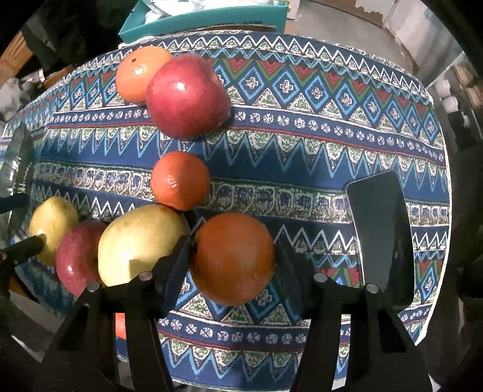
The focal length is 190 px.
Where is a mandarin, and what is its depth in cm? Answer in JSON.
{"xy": [179, 183], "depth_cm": 12.7}
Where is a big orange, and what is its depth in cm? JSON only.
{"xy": [232, 258], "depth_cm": 9.2}
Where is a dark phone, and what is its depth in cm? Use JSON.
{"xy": [380, 235], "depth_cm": 13.3}
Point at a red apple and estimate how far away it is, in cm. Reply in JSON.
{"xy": [186, 97], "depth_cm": 11.0}
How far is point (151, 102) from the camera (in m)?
0.116
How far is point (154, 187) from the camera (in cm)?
13.2
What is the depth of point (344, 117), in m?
0.159
